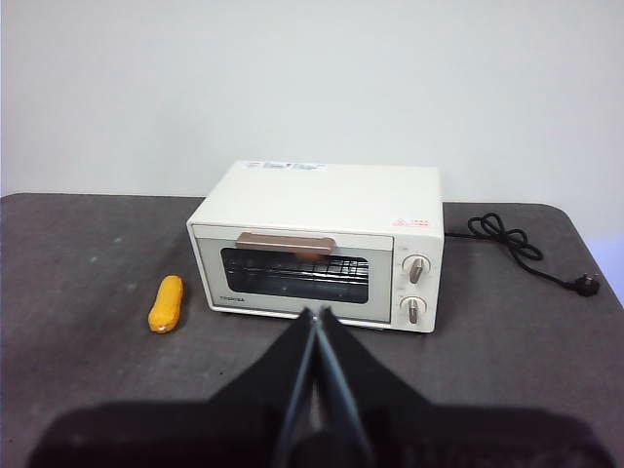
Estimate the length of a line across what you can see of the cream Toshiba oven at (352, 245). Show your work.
Real size ≈ 35.2 cm
Opposite edges: (190, 236), (441, 250)
Size in the image = sqrt((441 - 190)^2 + (250 - 236)^2) = 251 px
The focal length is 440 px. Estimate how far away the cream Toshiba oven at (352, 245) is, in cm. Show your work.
Distance = focal length * real size / size in the image = 440 * 35.2 / 251 = 61.7 cm
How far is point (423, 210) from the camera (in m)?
0.61
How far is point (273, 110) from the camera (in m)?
0.96
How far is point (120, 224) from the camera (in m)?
0.99
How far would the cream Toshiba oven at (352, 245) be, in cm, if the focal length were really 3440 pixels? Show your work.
Distance = focal length * real size / size in the image = 3440 * 35.2 / 251 = 482.4 cm
